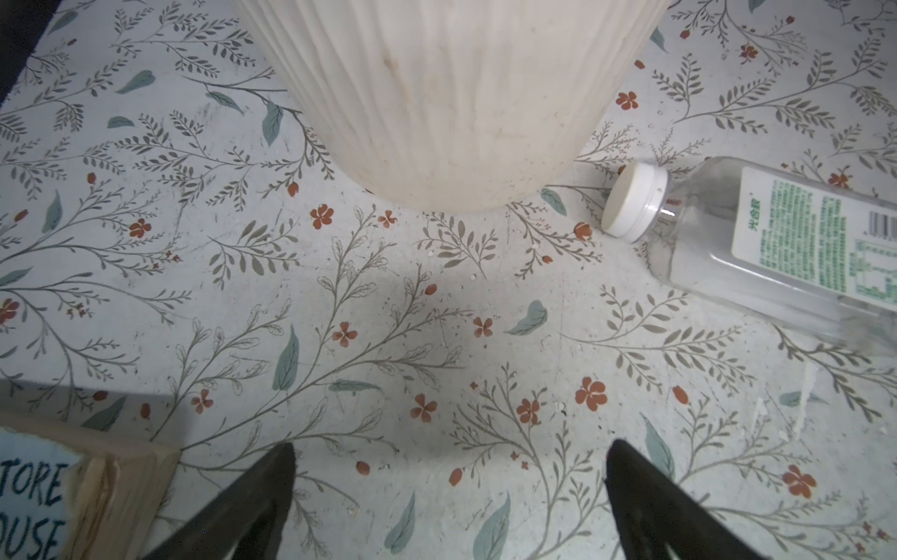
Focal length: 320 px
sideways move needed to align with the white cap? No need to be exact.
=> right by 98 millimetres
How far across, left or right, is the bottle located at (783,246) from the jaws? No need to be exact.
=> right by 164 millimetres
Robot self-check: advance 40 millimetres in gripper direction; still short of the bottle?
=> yes
Figure out if the end effector must move up or down in its own image frame to point at the white cap.
=> up
